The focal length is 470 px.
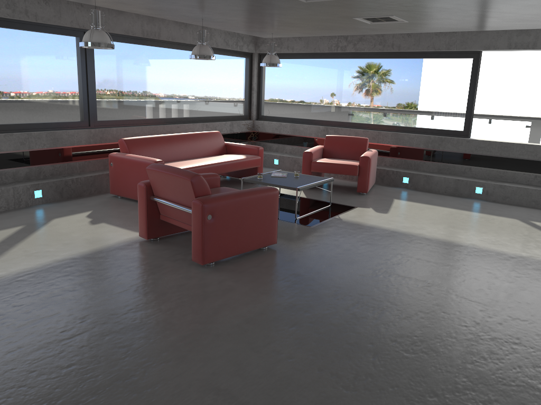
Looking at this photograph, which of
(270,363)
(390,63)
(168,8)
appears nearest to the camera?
(270,363)

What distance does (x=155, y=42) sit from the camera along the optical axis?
8244mm

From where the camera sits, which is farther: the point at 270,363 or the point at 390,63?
the point at 390,63

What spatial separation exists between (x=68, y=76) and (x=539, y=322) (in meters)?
6.80

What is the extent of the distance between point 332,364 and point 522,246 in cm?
364

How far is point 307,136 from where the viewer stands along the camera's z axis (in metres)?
10.1

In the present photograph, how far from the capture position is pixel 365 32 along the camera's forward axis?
767cm

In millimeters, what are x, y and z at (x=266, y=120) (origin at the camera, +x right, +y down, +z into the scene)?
(-91, -1885, 10750)

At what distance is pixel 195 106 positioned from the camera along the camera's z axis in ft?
30.9

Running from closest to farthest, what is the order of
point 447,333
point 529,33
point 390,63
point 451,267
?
1. point 447,333
2. point 451,267
3. point 529,33
4. point 390,63

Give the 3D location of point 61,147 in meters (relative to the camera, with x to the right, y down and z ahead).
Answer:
(-3.13, -0.82, 7.01)

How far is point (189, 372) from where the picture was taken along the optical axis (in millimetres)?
2841

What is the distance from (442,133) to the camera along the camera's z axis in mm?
8615

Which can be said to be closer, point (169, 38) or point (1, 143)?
point (1, 143)

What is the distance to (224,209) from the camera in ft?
14.7

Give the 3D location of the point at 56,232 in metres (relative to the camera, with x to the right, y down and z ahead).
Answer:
(-2.45, 0.34, 5.36)

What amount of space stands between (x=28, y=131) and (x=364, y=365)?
581 centimetres

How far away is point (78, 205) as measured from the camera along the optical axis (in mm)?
6564

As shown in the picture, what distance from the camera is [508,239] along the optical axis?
226 inches

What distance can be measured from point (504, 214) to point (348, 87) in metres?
4.07

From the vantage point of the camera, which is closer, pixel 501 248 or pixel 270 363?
pixel 270 363

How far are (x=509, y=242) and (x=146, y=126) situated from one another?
236 inches

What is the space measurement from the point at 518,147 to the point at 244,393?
701 cm
